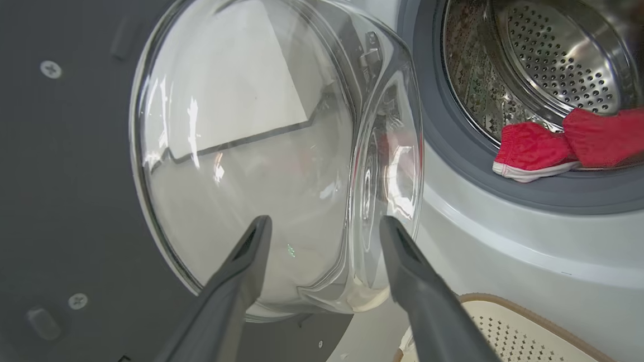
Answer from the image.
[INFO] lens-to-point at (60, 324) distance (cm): 12.1
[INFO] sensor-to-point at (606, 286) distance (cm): 28.6
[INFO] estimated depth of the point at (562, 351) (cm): 35.2
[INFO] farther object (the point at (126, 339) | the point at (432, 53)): point at (432, 53)
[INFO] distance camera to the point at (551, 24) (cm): 48.0
